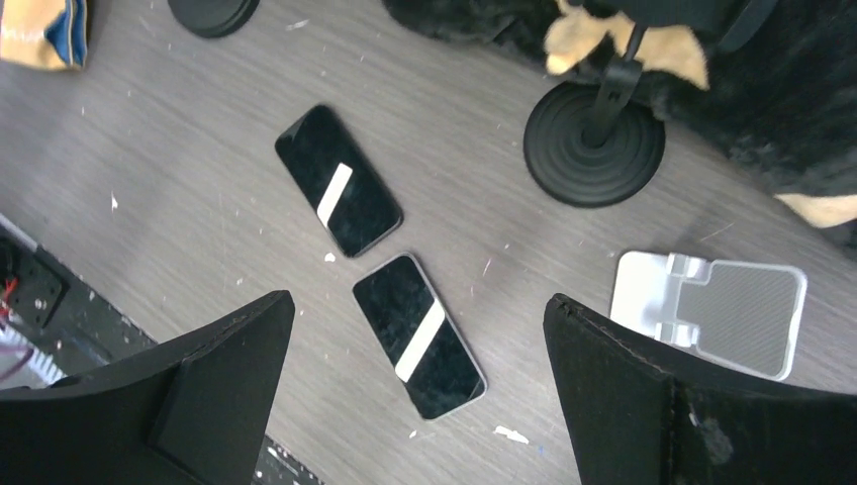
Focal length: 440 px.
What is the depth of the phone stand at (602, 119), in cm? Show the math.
Actual size ≈ 9.7 cm
Edges: (576, 85), (648, 180)
Size in pixels = √((648 - 576)² + (180 - 85)²) = 119 px
Depth = focal length × actual size / size in pixels = 440 × 9.7 / 119 = 35.9 cm
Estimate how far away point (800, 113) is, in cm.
23.3
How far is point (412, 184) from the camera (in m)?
0.412
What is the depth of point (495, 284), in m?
0.391
